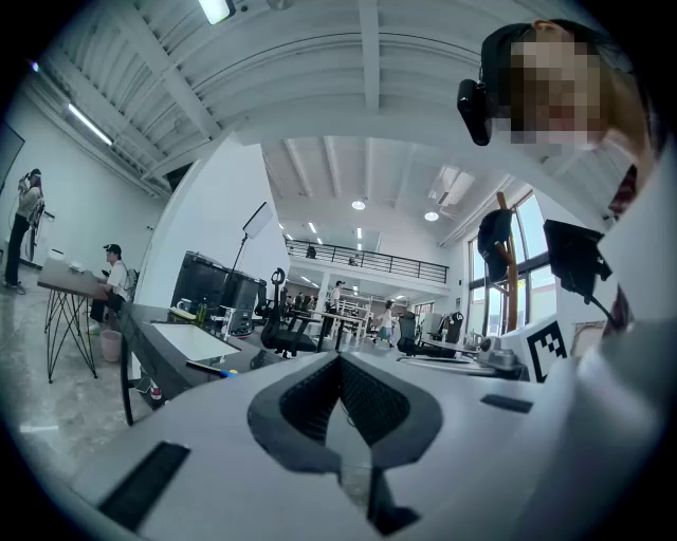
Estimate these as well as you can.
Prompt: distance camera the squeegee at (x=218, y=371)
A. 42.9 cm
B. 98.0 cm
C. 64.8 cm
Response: A

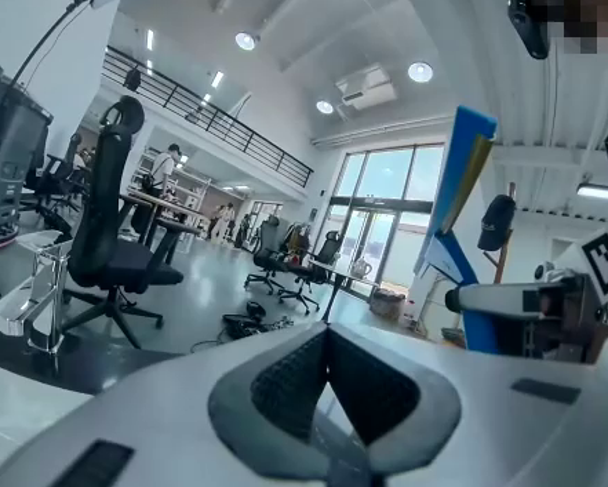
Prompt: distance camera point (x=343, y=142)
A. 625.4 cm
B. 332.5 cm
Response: A

